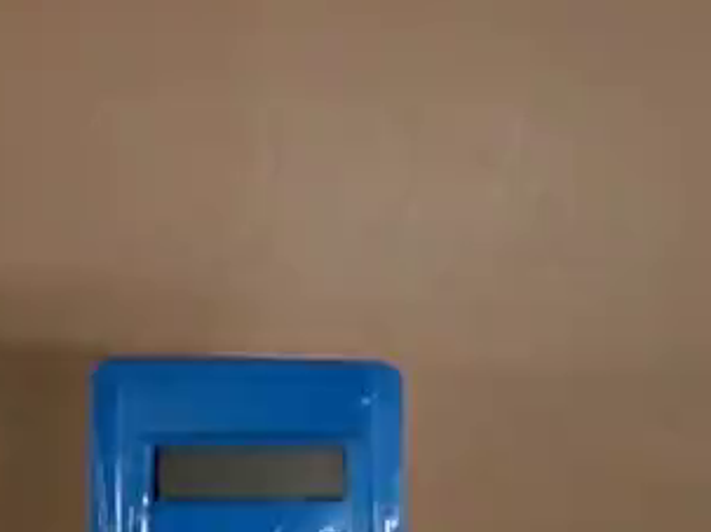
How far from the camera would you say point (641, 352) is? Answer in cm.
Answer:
31.8
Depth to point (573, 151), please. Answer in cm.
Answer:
31.3
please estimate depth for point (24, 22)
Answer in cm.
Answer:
27.6
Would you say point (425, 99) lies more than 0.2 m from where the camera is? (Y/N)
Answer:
Y
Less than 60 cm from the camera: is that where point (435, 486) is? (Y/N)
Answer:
Y
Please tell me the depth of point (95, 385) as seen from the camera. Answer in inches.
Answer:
5.6
